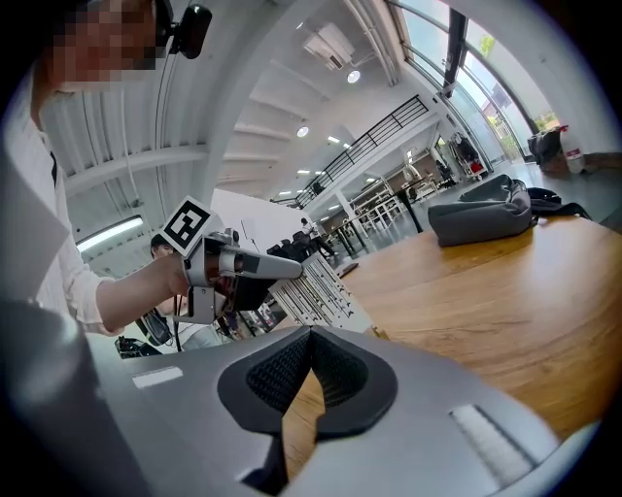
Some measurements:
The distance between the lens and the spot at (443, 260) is 32.6 cm.
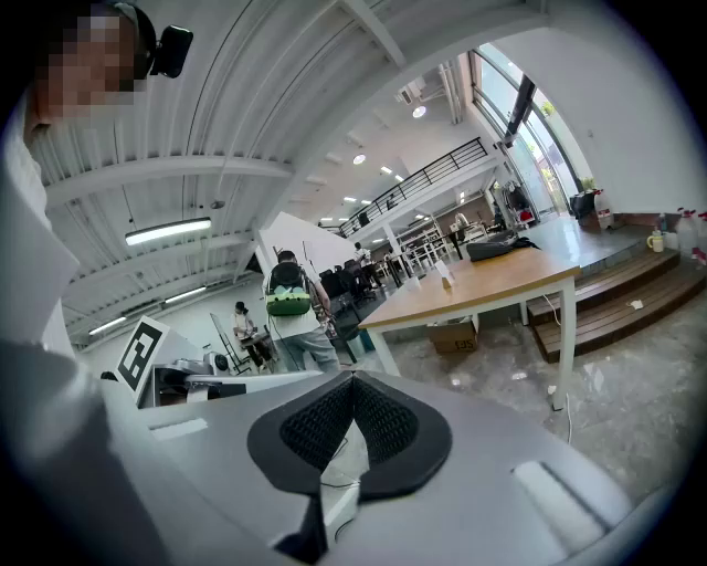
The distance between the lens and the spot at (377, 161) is 548.2 cm.
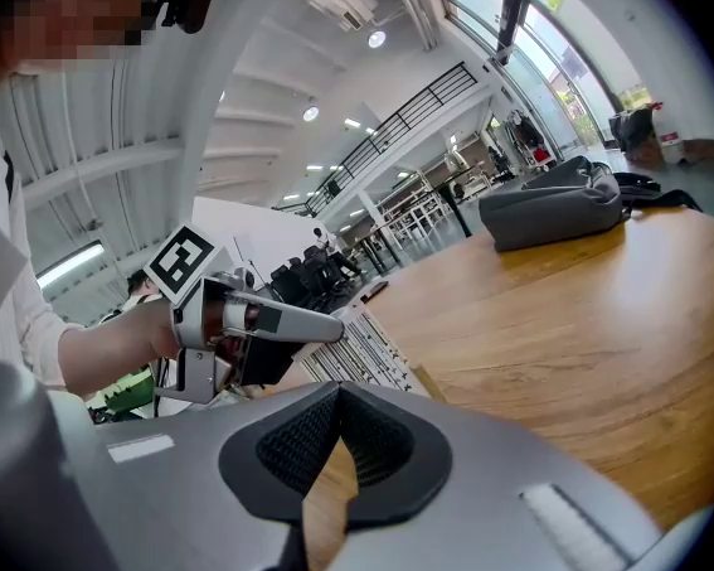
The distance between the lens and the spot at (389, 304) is 56.6 cm.
